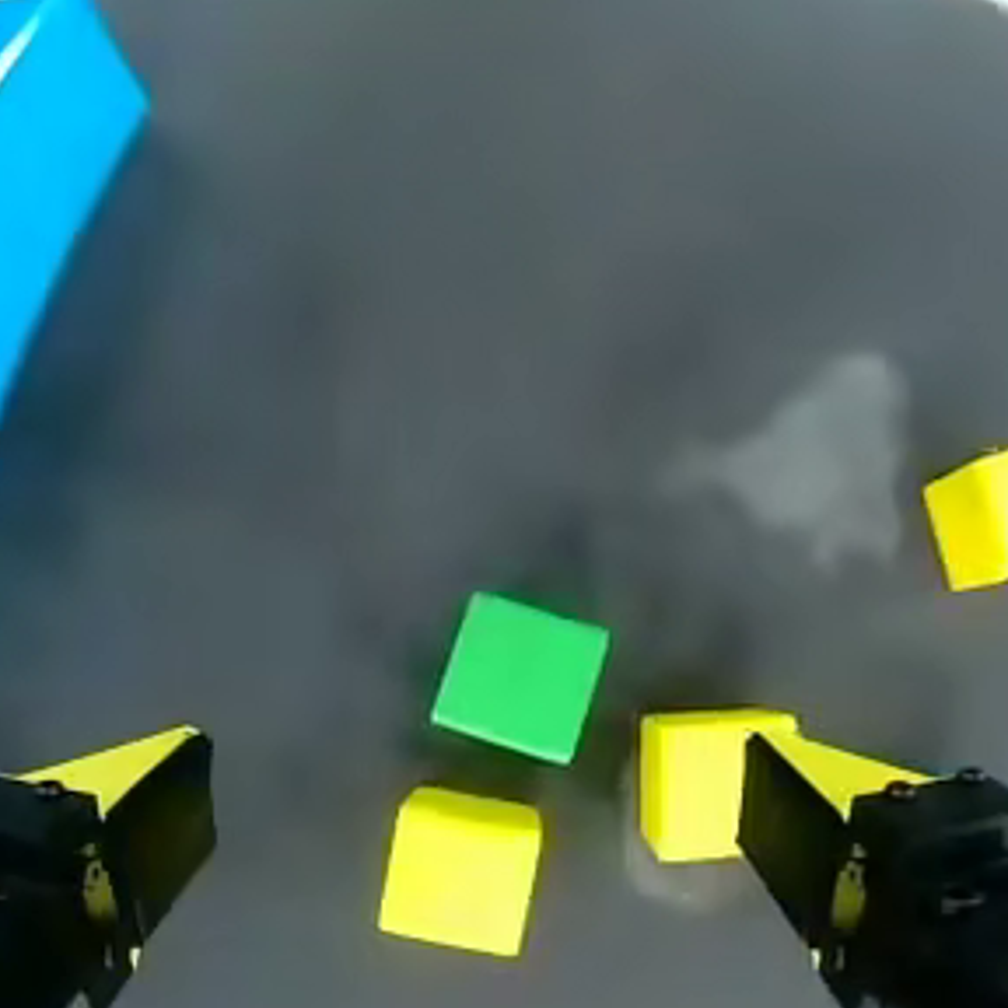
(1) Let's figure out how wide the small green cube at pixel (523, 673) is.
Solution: About 29 mm.
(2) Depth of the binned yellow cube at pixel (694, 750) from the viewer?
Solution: It's about 137 mm away.
